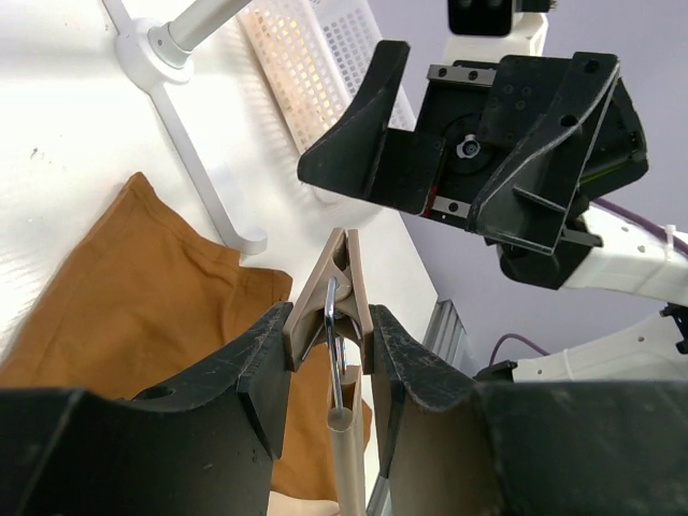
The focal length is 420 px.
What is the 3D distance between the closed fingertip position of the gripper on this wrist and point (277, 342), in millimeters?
42

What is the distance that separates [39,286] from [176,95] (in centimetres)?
19.6

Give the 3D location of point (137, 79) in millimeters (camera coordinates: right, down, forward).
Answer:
(-171, -151, 340)

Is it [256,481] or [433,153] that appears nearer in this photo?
[256,481]

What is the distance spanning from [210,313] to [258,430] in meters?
0.26

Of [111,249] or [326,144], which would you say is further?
[111,249]

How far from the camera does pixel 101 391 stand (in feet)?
0.81

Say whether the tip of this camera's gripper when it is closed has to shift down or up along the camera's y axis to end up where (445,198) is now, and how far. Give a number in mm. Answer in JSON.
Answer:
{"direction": "up", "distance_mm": 56}

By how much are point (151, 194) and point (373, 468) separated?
0.36 m

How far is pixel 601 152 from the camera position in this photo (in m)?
0.27

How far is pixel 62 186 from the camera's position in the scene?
26.7 cm

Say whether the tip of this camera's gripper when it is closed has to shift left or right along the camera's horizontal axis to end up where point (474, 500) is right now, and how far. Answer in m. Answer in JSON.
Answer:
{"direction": "right", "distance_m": 0.017}

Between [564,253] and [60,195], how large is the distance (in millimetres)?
366

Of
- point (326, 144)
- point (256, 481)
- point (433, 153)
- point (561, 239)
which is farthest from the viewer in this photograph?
point (561, 239)

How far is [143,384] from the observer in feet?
0.89

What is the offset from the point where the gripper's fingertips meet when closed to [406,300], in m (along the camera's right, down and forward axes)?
(0.105, 0.044, 0.547)

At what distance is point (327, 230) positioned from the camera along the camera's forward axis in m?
0.54

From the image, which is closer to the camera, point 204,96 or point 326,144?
point 326,144

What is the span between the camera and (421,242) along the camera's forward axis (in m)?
0.84

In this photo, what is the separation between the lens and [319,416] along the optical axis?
41.0 cm

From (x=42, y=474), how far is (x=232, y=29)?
1.841 feet

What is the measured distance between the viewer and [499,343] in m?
0.88

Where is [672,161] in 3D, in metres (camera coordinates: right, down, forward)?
(0.508, -0.160, 0.650)

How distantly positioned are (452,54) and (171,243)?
0.24 m

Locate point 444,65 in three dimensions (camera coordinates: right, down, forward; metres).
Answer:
(0.059, -0.121, 0.255)

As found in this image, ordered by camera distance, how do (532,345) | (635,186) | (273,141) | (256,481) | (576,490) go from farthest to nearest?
1. (532,345)
2. (635,186)
3. (273,141)
4. (256,481)
5. (576,490)

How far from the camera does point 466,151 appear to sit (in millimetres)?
250
